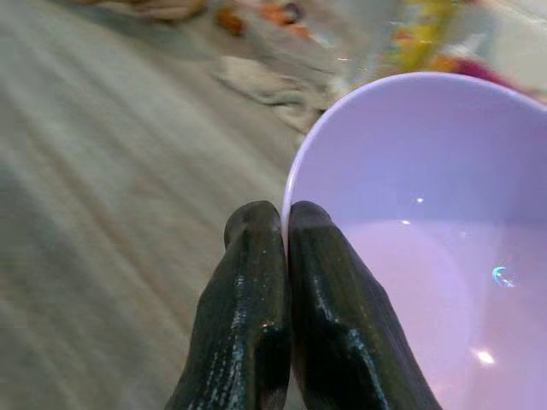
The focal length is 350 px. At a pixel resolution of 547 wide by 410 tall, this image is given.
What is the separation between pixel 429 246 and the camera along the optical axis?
147 millimetres

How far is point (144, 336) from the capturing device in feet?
0.565

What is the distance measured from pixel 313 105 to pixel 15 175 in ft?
1.128

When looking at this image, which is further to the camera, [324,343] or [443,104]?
[443,104]

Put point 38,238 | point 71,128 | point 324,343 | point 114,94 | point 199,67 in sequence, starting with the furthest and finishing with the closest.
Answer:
point 199,67 > point 114,94 > point 71,128 > point 38,238 > point 324,343

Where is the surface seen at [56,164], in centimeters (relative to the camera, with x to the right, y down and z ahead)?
(-14.5, -2.3, 22.9)

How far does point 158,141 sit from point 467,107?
0.783 feet

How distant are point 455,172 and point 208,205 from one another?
0.173 meters

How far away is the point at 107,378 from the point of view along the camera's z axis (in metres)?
0.152

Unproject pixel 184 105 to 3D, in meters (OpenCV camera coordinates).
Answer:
(-0.094, -0.097, 0.357)

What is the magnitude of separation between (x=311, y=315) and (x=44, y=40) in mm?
397

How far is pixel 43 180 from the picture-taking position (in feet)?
0.706

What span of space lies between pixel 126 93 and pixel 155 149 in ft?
0.281

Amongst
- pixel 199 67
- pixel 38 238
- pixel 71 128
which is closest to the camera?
pixel 38 238

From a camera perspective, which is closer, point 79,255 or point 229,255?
point 229,255

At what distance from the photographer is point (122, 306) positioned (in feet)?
0.587

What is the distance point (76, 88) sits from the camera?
29.9cm

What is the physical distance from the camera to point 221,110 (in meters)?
0.384

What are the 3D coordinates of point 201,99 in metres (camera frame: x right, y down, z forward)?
(-0.082, -0.111, 0.383)

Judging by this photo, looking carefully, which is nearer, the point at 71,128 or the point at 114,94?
the point at 71,128

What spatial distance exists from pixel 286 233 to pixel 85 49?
373 mm

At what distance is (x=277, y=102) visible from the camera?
1.459 ft

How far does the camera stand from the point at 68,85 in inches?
11.70
